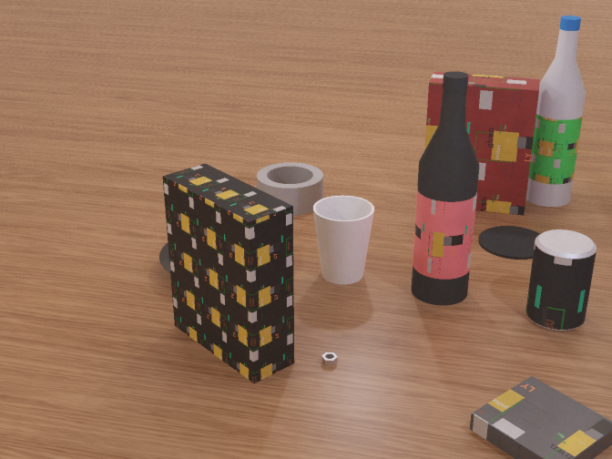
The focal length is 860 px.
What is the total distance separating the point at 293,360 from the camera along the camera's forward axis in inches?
40.04

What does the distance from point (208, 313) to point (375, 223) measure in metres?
0.42

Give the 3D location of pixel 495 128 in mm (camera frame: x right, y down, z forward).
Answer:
(294, -156, 1334)

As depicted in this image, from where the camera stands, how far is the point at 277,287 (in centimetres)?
95.6

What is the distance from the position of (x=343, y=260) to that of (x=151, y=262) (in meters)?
0.28

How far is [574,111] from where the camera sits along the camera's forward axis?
1.34 meters

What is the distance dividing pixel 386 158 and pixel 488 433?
79.9 centimetres

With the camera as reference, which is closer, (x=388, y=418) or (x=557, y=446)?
(x=557, y=446)

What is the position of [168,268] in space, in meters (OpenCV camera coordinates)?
(-0.188, 0.053, 1.187)

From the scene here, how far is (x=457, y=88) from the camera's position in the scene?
103.0 cm

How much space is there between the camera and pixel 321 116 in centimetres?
182.5

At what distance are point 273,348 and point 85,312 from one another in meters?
0.29

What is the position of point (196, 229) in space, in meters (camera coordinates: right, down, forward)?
(-0.124, 0.001, 0.980)

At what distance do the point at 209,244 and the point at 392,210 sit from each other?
0.50 metres

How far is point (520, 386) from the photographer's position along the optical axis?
94.1 cm

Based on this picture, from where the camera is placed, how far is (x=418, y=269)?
44.66 inches

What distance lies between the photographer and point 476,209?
4.592 feet

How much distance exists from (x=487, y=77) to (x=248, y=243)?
2.024ft

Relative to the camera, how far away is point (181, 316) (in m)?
1.07
